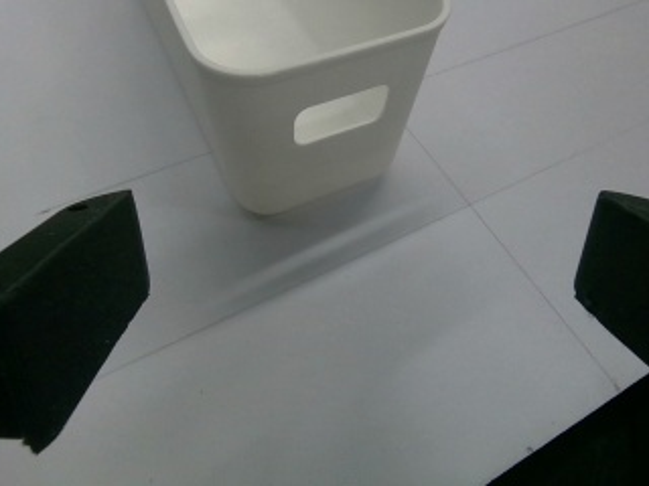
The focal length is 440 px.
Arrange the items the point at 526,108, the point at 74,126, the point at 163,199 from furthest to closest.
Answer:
1. the point at 526,108
2. the point at 74,126
3. the point at 163,199

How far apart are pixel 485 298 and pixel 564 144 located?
4.63 inches

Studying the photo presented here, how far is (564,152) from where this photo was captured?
0.825 ft

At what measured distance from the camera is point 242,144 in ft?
0.550

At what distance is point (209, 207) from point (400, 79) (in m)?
0.112

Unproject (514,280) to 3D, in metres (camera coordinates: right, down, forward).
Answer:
(0.091, 0.018, 0.209)

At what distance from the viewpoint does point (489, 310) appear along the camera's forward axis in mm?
201

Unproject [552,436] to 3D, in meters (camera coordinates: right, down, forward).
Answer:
(0.092, 0.078, 0.175)

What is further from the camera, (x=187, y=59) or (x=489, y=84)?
(x=489, y=84)

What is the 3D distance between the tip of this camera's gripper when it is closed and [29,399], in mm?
72

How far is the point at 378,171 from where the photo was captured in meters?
0.226

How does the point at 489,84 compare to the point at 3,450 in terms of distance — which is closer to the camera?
the point at 3,450

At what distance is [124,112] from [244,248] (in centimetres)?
11.6

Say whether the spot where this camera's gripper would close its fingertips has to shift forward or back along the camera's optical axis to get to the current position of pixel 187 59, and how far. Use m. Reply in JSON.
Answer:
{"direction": "forward", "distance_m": 0.044}

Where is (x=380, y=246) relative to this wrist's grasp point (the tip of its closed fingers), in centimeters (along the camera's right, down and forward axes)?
(2.1, 0.6, 10.8)

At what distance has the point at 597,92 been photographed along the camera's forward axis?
278mm

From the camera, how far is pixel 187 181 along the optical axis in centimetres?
23.1

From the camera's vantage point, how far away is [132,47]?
0.923ft

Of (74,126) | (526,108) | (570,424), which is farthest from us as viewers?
(526,108)

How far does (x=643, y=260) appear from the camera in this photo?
2.85 inches

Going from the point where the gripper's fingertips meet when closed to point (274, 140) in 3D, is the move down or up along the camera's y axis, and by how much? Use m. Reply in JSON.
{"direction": "up", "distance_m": 0.035}

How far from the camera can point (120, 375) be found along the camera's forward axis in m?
0.181

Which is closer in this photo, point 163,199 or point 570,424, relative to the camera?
point 570,424

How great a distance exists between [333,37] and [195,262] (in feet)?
0.582

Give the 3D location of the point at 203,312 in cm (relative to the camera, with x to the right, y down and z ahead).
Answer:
(-5.3, 3.1, 19.5)

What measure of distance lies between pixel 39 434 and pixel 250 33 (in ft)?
0.920

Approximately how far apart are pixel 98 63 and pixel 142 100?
4.5 centimetres
